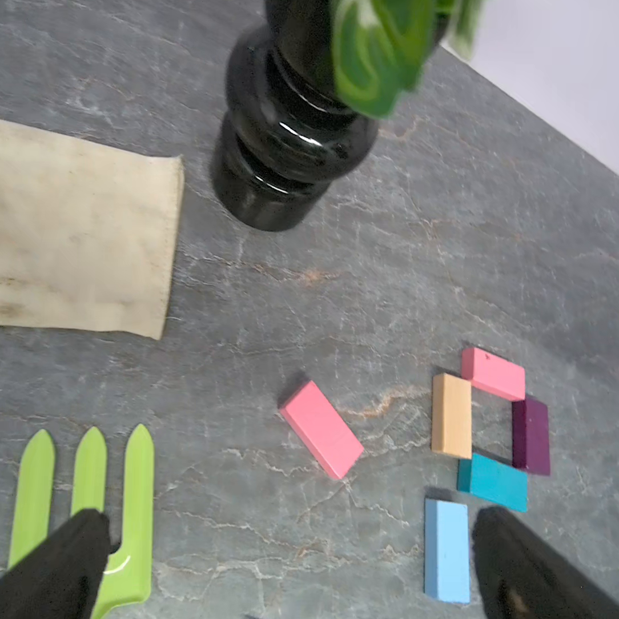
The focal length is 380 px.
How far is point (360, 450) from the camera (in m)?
0.273
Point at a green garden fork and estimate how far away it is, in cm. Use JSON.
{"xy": [127, 577], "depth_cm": 21.1}
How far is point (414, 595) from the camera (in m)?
0.274
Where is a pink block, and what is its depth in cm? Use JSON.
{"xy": [318, 424], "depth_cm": 26.7}
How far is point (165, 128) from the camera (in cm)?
30.3
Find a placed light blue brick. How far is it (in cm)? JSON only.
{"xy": [447, 514], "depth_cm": 28.6}
